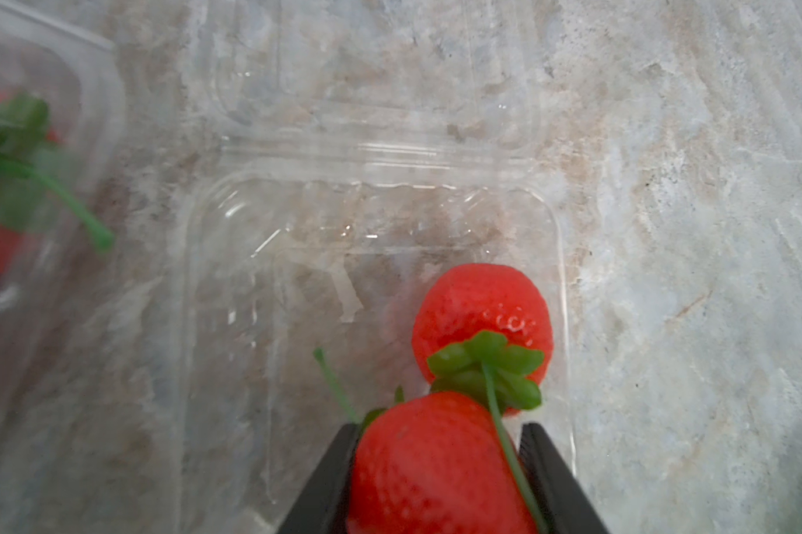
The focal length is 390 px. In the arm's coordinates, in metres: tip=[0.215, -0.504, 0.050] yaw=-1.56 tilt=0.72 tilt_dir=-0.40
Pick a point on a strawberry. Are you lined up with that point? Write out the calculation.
Strawberry: pixel (436, 491)
Going straight down, the gripper lands at: (441, 438)
Error right in the picture ≈ -0.009 m
Error up in the picture ≈ -0.001 m
Picture right, in the arm's axes = (cos(yaw), sin(yaw)) = (cos(-1.56), sin(-1.56)) = (0.011, -1.000)
Picture up, in the arm's axes = (-sin(yaw), cos(yaw)) = (1.000, 0.011)
Move = error right × picture right + error up × picture up = -0.009 × (0.011, -1.000) + (-0.001) × (1.000, 0.011) = (-0.001, 0.009) m
New position = tip + move = (0.215, -0.504) + (-0.001, 0.009) = (0.214, -0.495) m
Distance to move = √((-0.001)² + 0.009²) = 0.009 m
Lined up (within 0.02 m)? 0.009 < 0.02, so yes
